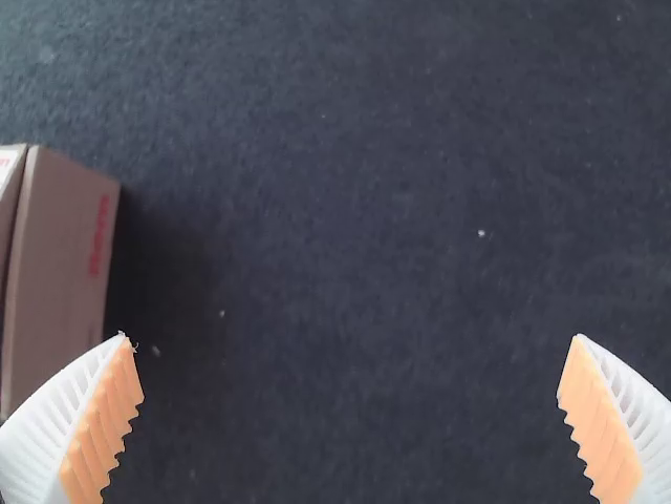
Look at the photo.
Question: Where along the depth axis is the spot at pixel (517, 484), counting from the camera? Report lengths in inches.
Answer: approximately 10.4 inches

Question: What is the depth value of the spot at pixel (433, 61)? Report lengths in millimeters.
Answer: approximately 294 millimeters

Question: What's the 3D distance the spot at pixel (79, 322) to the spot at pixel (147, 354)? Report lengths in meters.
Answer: approximately 0.043 meters

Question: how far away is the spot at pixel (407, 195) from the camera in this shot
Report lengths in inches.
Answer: approximately 11.3 inches

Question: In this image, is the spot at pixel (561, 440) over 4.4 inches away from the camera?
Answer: yes

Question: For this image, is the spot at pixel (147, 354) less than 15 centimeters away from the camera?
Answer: no

